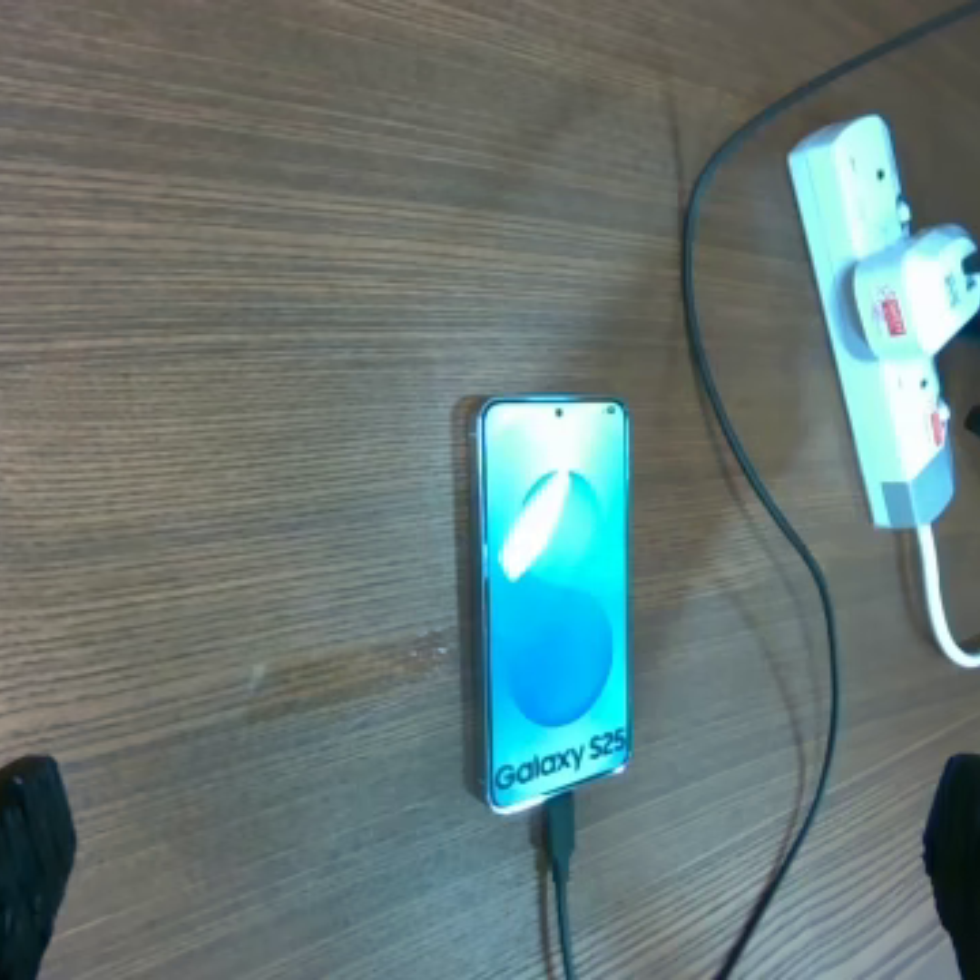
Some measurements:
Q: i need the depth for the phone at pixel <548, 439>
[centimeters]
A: 31.6 centimeters
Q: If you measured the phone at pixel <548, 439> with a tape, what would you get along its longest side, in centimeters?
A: 14.6 centimeters
